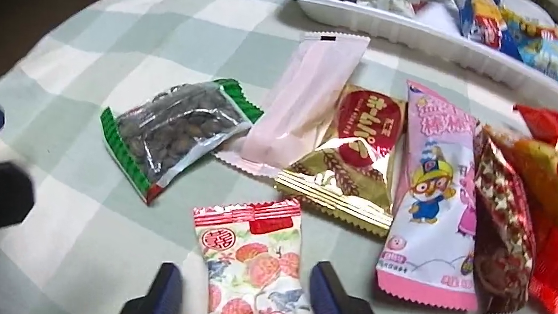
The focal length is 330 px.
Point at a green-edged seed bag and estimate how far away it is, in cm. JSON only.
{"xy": [174, 138], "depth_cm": 15.1}
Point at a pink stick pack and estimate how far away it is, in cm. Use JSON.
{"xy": [306, 101], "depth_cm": 15.7}
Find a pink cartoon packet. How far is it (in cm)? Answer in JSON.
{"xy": [434, 197], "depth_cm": 11.1}
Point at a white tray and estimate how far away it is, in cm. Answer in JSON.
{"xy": [429, 32], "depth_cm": 16.7}
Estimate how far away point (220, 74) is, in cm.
19.1
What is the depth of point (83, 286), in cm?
12.6
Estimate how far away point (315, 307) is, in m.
0.11
